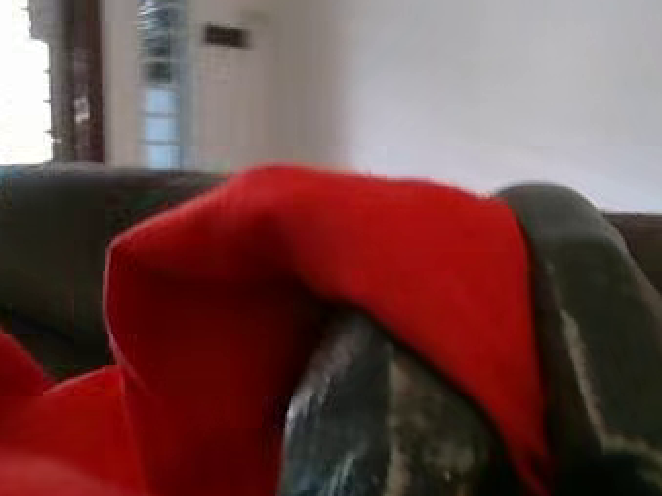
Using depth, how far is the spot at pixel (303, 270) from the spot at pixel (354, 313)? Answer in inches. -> Roughly 0.3 inches
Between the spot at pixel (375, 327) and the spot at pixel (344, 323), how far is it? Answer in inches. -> Roughly 0.1 inches
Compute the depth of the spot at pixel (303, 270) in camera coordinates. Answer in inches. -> Roughly 2.6 inches
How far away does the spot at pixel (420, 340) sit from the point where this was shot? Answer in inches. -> Roughly 2.4 inches
